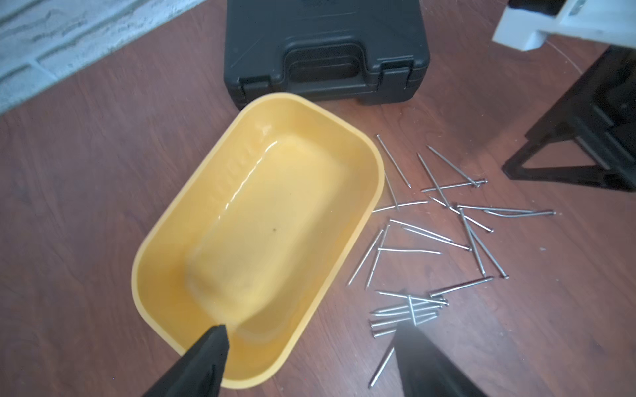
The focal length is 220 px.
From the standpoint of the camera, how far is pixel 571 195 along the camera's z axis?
0.820ft

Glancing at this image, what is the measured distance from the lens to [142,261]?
0.206 m

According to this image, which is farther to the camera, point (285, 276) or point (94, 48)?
point (94, 48)

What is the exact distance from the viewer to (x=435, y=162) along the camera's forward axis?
0.892ft

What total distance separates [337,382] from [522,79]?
40.9 cm

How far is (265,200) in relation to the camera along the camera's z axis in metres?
0.278

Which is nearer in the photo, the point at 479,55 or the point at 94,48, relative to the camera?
the point at 479,55

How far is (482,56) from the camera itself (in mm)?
298

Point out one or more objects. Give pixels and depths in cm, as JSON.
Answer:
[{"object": "yellow storage box", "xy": [378, 162], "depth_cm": 21.0}, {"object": "black moulded case", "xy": [327, 48], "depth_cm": 25.1}]

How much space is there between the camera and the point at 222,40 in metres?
0.352

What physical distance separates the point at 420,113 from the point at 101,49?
51.2 centimetres

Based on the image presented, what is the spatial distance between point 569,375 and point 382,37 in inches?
14.49

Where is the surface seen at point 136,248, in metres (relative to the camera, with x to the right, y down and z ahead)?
(-0.225, 0.052, 0.284)

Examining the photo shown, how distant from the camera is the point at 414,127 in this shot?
285 millimetres

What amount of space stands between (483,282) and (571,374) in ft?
0.343

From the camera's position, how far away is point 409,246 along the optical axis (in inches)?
9.98

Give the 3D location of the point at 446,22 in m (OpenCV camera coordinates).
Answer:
(0.188, -0.242, 0.314)
